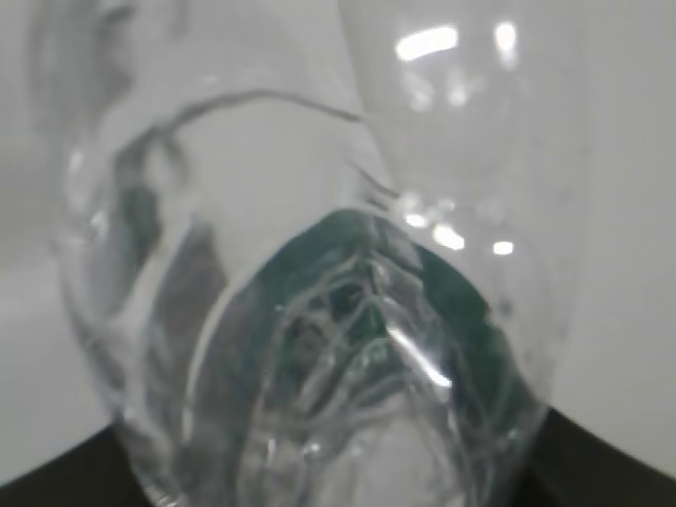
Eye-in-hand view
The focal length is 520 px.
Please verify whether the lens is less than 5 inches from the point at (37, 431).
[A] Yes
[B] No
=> [B] No
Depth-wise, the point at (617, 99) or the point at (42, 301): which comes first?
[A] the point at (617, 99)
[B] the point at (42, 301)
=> [B] the point at (42, 301)
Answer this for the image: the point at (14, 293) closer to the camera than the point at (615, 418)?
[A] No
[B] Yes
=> [B] Yes
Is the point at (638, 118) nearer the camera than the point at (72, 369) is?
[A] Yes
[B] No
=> [B] No
